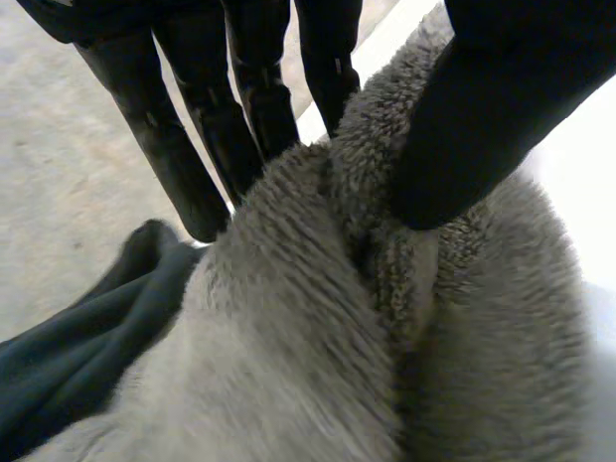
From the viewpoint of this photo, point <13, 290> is 16.4 inches away.
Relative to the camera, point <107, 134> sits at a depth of 18.0 inches.
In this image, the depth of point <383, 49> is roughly 19.3 inches.
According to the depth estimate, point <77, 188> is 17.4 inches from the camera.
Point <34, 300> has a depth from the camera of 16.7 inches.
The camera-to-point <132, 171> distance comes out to 18.5 inches.
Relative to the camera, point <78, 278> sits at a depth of 17.5 inches.
